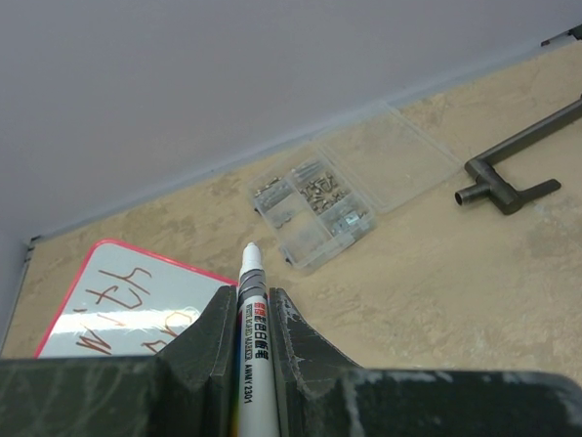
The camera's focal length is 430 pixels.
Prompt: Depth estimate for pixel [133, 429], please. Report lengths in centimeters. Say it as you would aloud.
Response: three centimetres

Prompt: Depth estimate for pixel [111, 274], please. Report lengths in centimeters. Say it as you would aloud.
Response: fifty-four centimetres

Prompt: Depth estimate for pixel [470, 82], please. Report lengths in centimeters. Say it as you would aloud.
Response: sixty-nine centimetres

